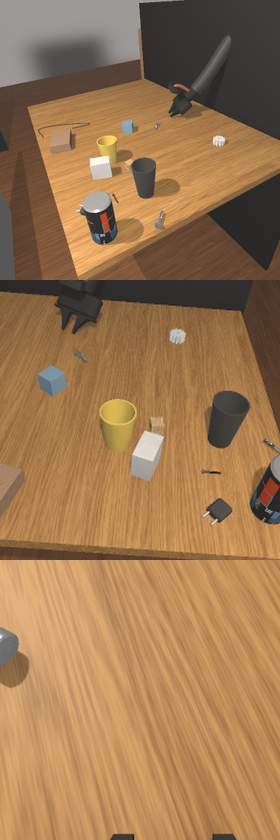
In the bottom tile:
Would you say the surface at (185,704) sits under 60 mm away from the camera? no
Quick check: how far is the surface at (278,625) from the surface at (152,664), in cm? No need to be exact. Best guess: 7 cm.
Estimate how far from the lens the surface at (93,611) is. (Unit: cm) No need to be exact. Estimated at 17 cm.
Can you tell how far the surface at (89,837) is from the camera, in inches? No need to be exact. Close to 5 in.
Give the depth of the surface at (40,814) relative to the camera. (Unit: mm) It's roughly 129 mm from the lens.
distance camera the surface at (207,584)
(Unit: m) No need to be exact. The camera is 0.18 m from the surface at (207,584).
